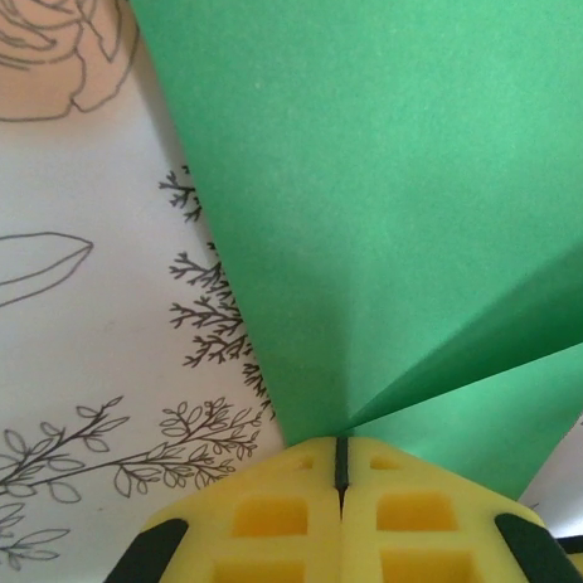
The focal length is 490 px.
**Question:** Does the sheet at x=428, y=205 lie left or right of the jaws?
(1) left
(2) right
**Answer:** (2) right

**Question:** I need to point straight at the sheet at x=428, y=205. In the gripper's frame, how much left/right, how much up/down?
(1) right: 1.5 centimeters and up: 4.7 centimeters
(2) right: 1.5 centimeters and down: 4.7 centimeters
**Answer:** (1) right: 1.5 centimeters and up: 4.7 centimeters

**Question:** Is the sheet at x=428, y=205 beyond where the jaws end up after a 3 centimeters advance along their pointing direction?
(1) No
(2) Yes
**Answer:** (1) No

